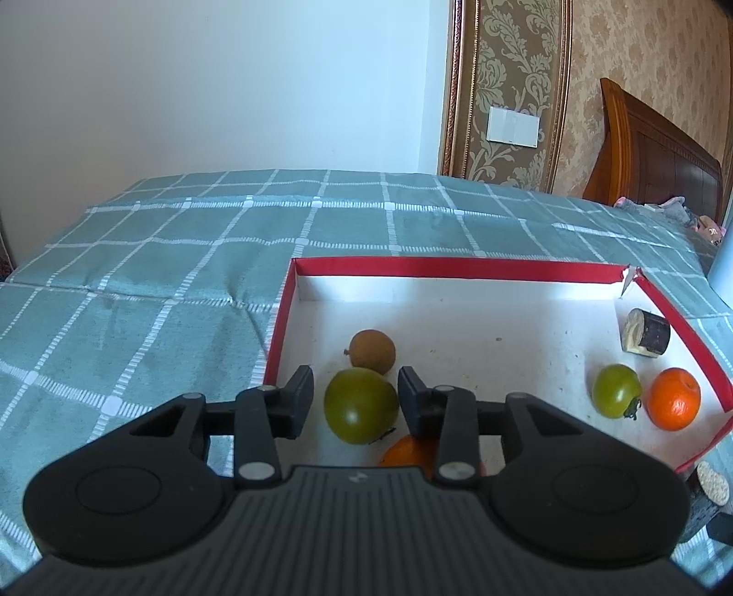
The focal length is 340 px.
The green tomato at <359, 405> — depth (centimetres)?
About 13.6 cm.
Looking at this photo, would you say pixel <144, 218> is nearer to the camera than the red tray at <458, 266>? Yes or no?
no
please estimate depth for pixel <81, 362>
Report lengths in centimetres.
Roughly 17.8 cm.
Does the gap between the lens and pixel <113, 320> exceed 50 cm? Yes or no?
no
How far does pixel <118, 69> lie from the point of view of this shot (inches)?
Close to 20.1 in.
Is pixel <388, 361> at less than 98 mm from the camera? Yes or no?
no
